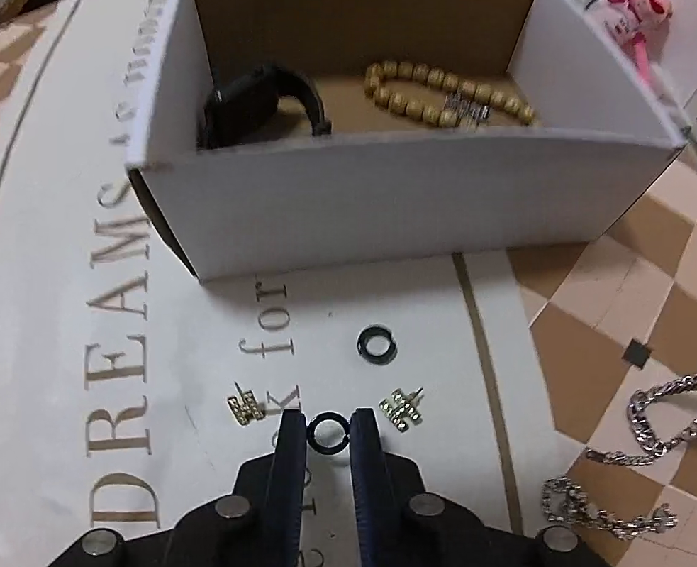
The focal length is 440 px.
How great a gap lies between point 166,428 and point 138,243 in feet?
0.258

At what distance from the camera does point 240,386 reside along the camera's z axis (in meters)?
0.147

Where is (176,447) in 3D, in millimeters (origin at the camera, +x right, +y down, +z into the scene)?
(-59, 57, 136)

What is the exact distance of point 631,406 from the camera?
0.150 meters

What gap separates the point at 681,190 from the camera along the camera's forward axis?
0.204 meters

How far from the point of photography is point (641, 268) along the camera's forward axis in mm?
179

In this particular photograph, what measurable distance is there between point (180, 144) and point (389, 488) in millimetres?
122

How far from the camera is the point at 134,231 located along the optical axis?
6.71 inches

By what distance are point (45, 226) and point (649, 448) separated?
0.290 m

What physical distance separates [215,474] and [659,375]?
18.9 cm

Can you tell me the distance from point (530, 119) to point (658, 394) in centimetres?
14.8

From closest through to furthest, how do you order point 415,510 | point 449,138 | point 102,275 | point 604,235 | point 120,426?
point 415,510
point 449,138
point 120,426
point 102,275
point 604,235

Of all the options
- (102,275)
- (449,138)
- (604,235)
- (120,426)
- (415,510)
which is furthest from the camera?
(604,235)

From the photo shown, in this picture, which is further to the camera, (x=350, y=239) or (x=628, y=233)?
(x=628, y=233)

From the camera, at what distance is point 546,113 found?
0.200 meters

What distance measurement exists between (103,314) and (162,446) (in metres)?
0.059

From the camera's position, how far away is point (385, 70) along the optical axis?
210mm

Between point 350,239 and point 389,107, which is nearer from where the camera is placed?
point 350,239

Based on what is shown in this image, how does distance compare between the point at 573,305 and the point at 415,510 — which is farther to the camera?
the point at 573,305

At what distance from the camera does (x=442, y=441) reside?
143mm

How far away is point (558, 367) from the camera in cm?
15.6

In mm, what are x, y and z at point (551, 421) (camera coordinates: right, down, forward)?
(78, 51, 147)

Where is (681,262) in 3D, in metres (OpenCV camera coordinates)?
(0.178, -0.014, 0.182)
